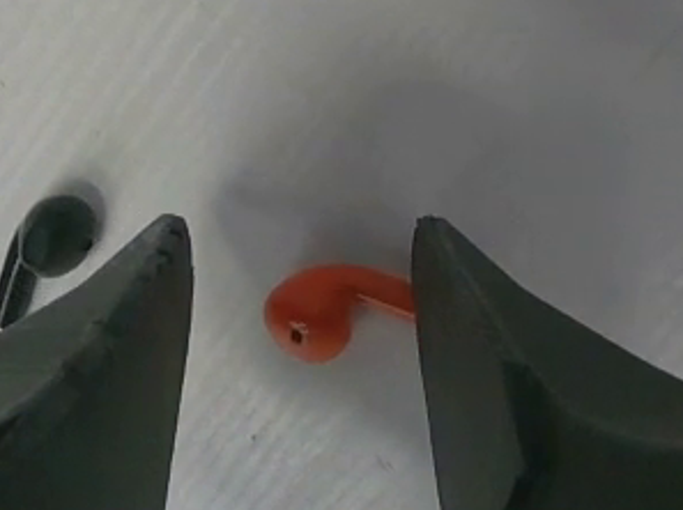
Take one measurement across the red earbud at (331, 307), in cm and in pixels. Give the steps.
Actual span ≈ 2.4 cm
Opposite edges: (274, 335), (398, 276)
Apparent span = √((398 − 274)² + (335 − 276)²) = 137 px
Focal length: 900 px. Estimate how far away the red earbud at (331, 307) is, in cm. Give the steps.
Distance from the camera = focal length × actual span ÷ apparent span = 900 × 2.4 ÷ 137 = 15.8 cm
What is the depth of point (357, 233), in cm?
15.8
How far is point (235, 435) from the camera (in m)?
0.166
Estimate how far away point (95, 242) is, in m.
0.170
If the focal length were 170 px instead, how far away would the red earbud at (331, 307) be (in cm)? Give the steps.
Distance from the camera = focal length × actual span ÷ apparent span = 170 × 2.4 ÷ 137 = 3.0 cm
